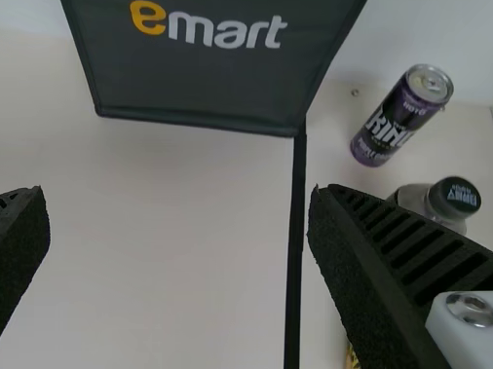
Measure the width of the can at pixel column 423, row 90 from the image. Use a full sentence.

The real width of the can at pixel column 423, row 90 is roughly 5.3cm.

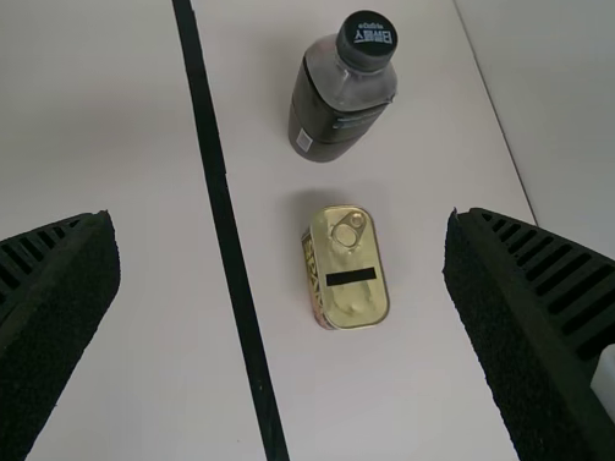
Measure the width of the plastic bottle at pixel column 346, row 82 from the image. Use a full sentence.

The real width of the plastic bottle at pixel column 346, row 82 is roughly 7.3cm.

